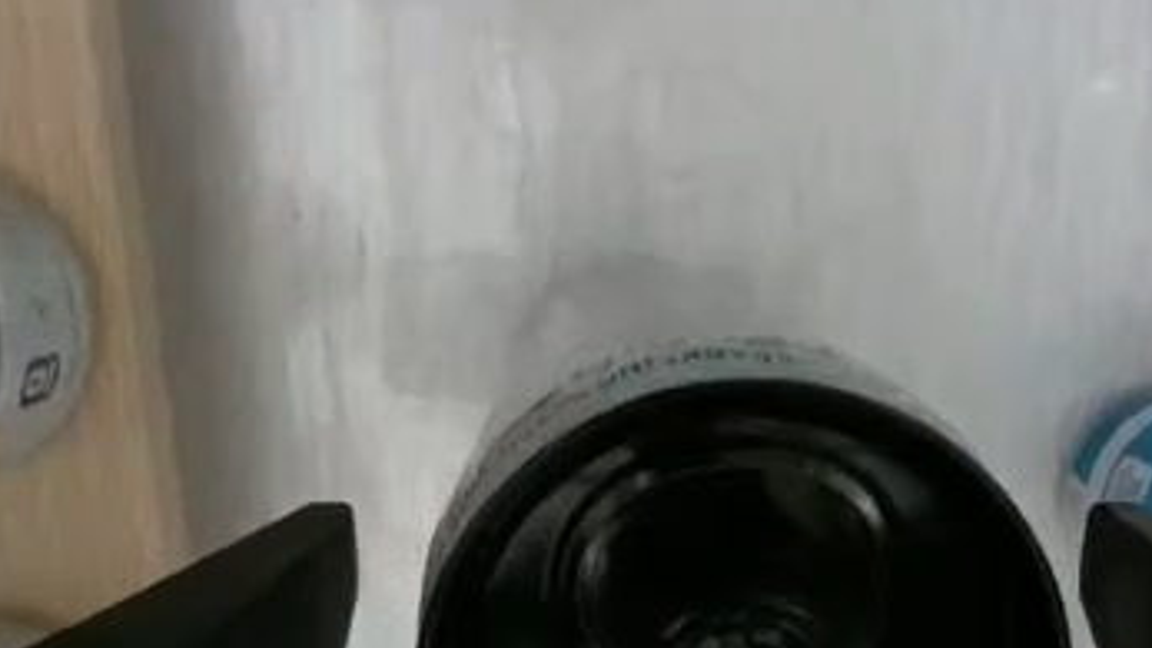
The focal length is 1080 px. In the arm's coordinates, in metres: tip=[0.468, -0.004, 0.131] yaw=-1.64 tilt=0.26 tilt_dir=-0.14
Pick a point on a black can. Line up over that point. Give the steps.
Black can: pixel (741, 646)
Where the gripper would land: (710, 547)
Gap right in the image: about -0.001 m
Gap up in the image: about -0.001 m
Image right, in the arm's axes = (cos(yaw), sin(yaw)) = (cos(-1.64), sin(-1.64)) = (-0.069, -0.998)
Image up, in the arm's axes = (-sin(yaw), cos(yaw)) = (0.998, -0.069)
Move = gap right * image right + gap up * image up = -0.001 * (-0.069, -0.998) + (-0.001) * (0.998, -0.069) = (-0.001, 0.001) m
Target = tip + move = (0.468, -0.004) + (-0.001, 0.001) = (0.467, -0.003) m
Length of the move = sqrt((-0.001)^2 + 0.001^2) = 0.001 m
Lined up before moving (within 0.02 m)? 0.001 < 0.02, so yes
